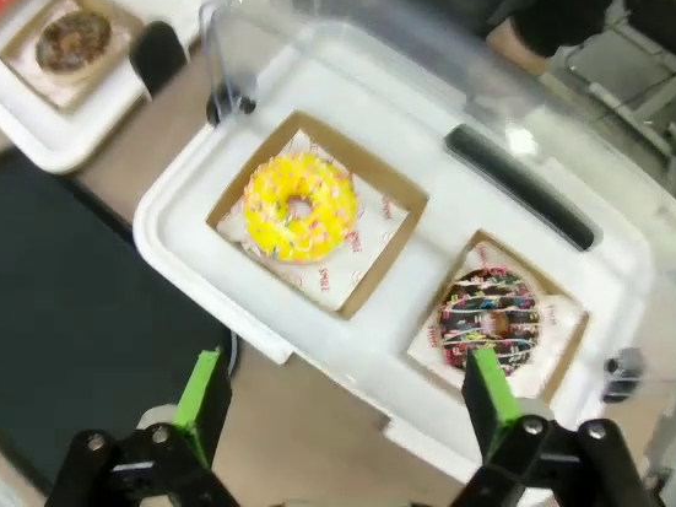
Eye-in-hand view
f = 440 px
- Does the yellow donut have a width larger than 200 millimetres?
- no
